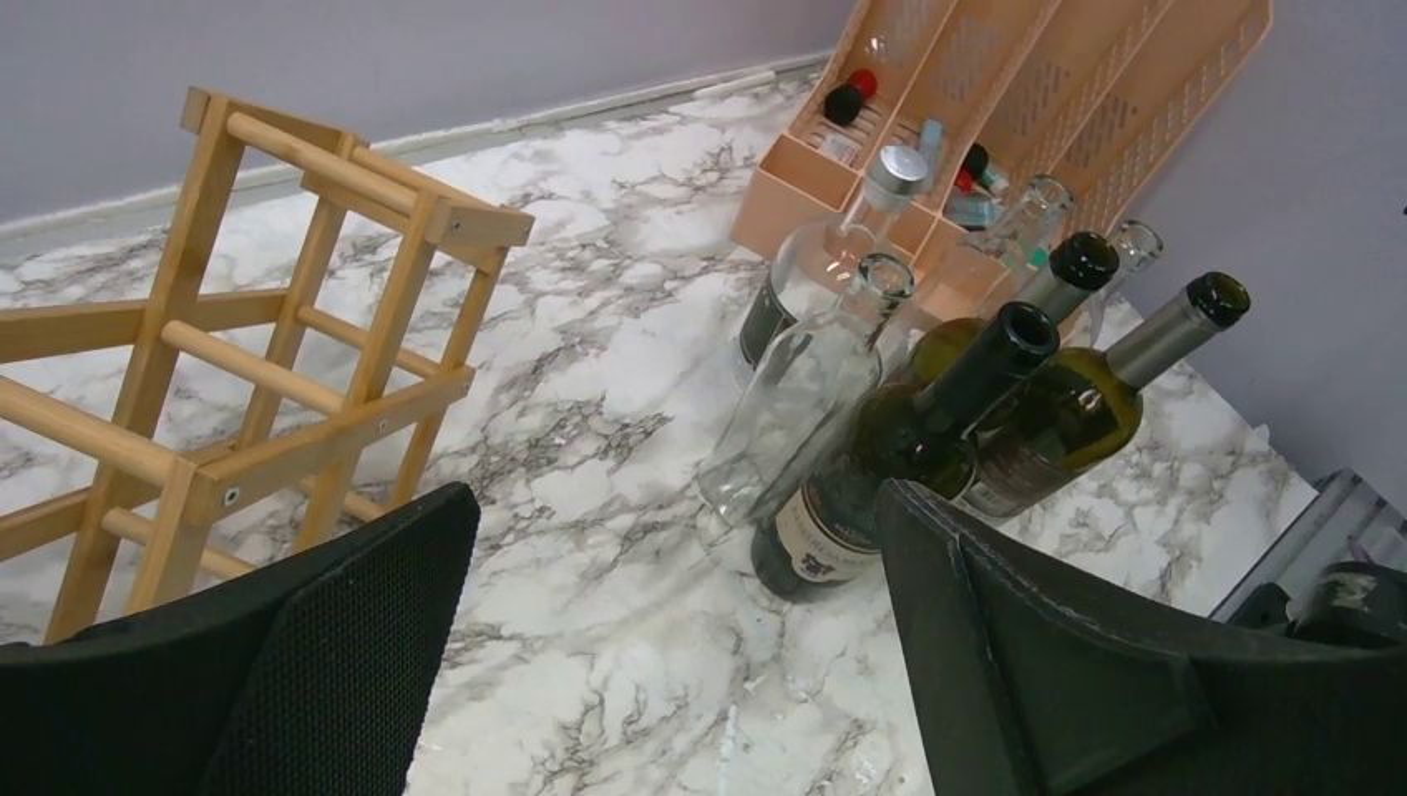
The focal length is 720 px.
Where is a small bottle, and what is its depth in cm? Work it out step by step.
Location: (818, 372)
Edge pixels: (768, 348), (839, 416)
Size in the image = sqrt((839 - 768)**2 + (416 - 348)**2) = 98 px
True size ~ 5.5 cm
Depth = focal length * true size / size in the image = 720 * 5.5 / 98 = 40.4 cm
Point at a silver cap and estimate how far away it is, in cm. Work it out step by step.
Location: (896, 174)
Edge pixels: (874, 157), (923, 182)
Size in the image = sqrt((923 - 874)**2 + (182 - 157)**2) = 55 px
True size ~ 3.3 cm
Depth = focal length * true size / size in the image = 720 * 3.3 / 55 = 43.2 cm
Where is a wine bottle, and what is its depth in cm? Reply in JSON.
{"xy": [1082, 266], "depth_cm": 33.8}
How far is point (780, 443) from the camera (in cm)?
44.4
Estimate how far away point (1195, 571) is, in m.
0.63
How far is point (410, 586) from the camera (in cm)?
11.6
